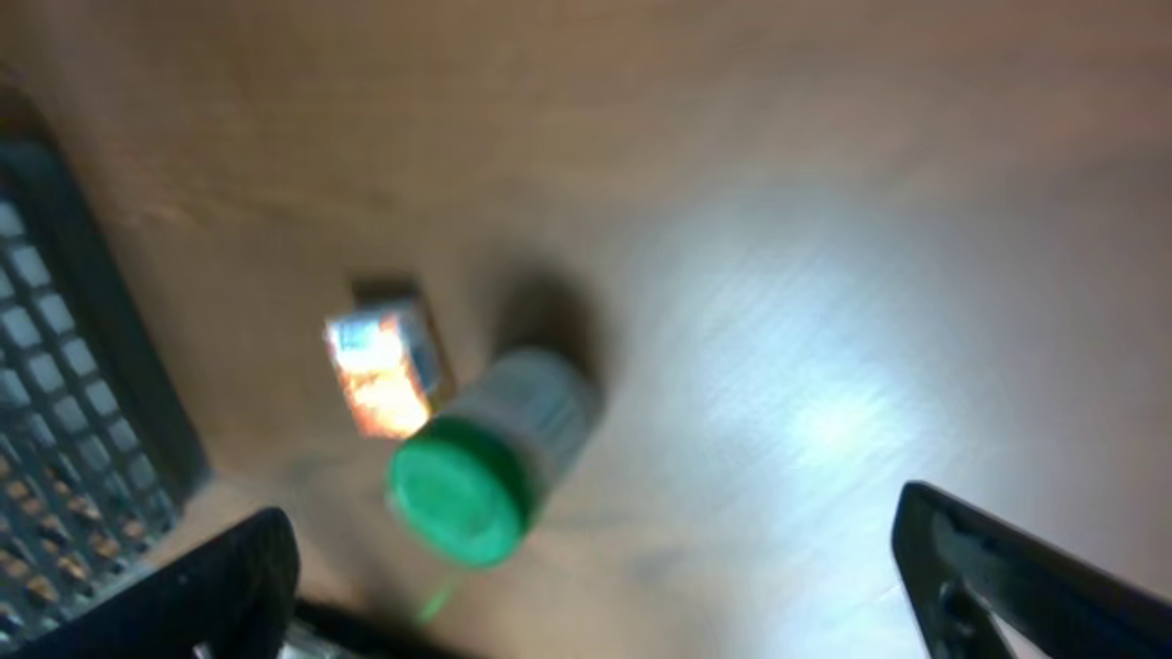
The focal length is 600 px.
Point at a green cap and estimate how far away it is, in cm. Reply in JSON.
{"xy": [458, 484], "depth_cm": 24.8}
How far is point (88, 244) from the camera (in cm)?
43.9
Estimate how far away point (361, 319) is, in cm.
32.3
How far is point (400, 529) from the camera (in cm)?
44.6
